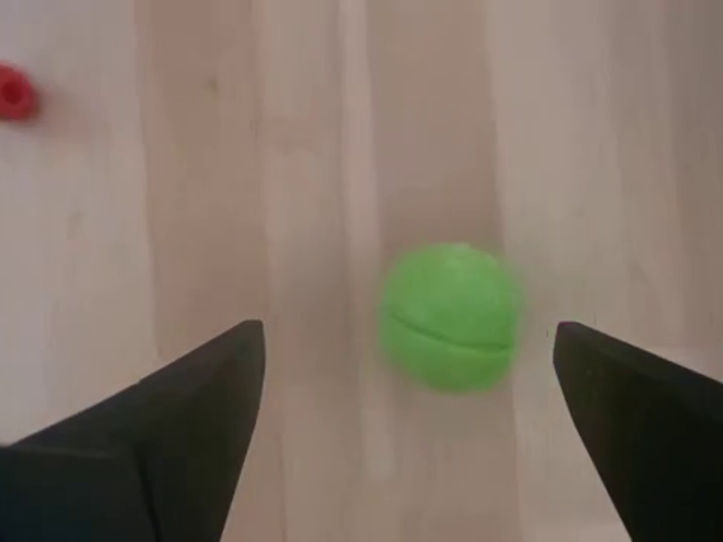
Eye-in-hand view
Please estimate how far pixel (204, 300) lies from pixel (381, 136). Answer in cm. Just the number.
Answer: 9.7
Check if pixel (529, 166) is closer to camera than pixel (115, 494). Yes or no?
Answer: No
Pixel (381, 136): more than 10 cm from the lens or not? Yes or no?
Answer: Yes
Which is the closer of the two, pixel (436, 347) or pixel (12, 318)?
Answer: pixel (436, 347)
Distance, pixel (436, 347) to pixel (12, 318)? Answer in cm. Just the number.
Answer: 17.5
